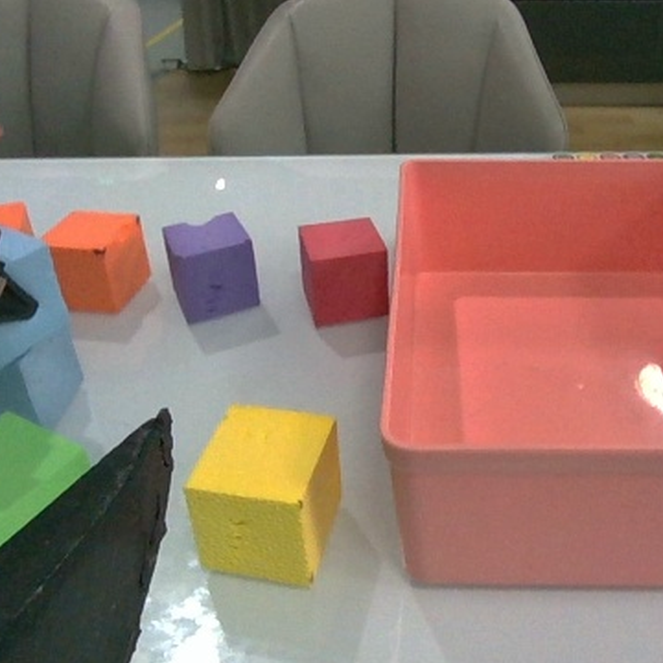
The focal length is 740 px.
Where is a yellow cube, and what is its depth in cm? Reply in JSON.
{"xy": [264, 483], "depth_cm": 35.1}
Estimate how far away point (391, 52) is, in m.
1.019
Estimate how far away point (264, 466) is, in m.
0.359
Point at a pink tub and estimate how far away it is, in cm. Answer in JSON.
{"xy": [608, 337], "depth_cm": 55.3}
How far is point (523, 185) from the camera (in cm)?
59.9
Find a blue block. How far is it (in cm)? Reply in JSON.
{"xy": [39, 383], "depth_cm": 46.0}
